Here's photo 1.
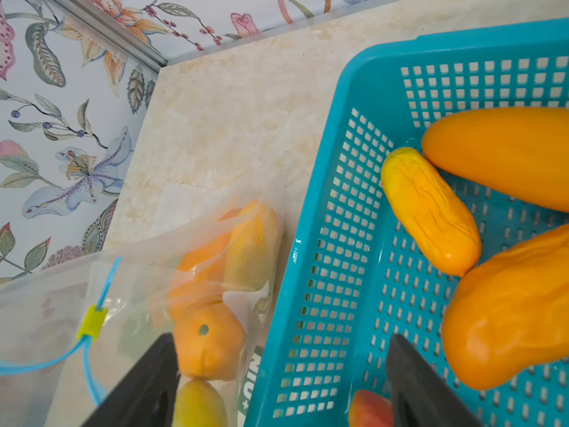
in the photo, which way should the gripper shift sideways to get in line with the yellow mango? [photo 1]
right
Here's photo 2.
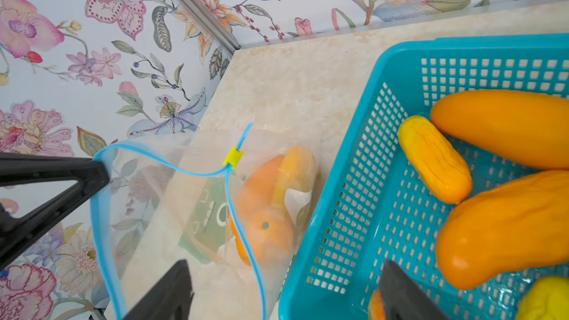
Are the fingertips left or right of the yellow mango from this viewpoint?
left
